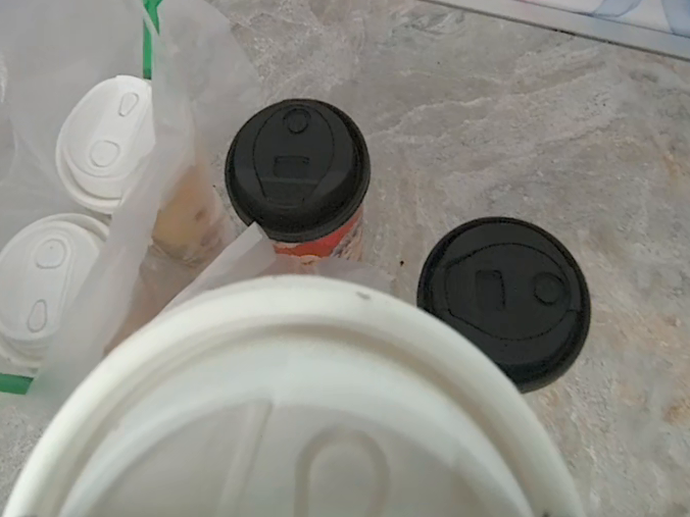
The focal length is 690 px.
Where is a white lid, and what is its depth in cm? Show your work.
Pixel: (104, 145)
Endpoints: (71, 196), (141, 79)
Size in pixels = √((141 − 71)² + (196 − 79)²) = 136 px
Actual size ≈ 8.2 cm
Distance = focal length × actual size / size in pixels = 690 × 8.2 / 136 = 41.6 cm
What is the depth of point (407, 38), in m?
0.667
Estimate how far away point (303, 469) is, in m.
0.085
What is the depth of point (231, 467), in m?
0.086
